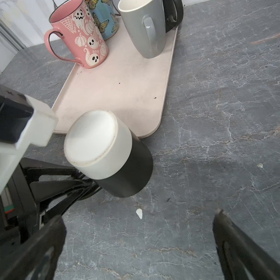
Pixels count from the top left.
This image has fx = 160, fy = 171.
Prompt: Is the mug @ column 102, row 145 left or right of the robot hand? Reply in plain English.
Response: Should be left.

Prompt: if the hand moves 0.1 metres straight ahead, does it still fall short of the mug @ column 102, row 145
Response: No

